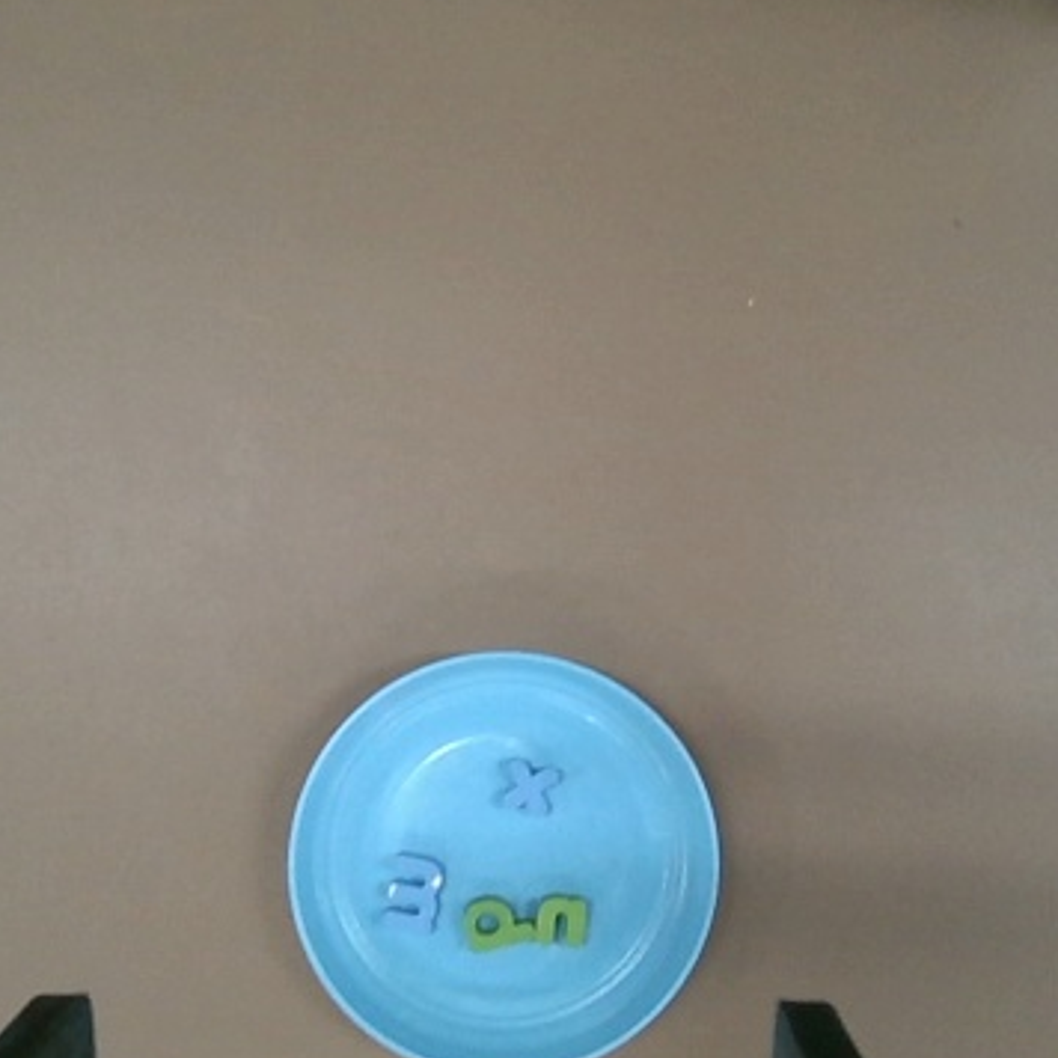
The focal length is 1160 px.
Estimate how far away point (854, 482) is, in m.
0.56
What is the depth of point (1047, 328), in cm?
56.8
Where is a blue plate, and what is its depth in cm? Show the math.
Position in the image: (506, 848)
Endpoints: (289, 866), (717, 866)
Size in pixels = 717 - 289 = 428 px
Real size ≈ 20.0 cm
Distance = focal length × real size / size in pixels = 1160 × 20.0 / 428 = 54.2 cm
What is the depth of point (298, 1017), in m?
0.56
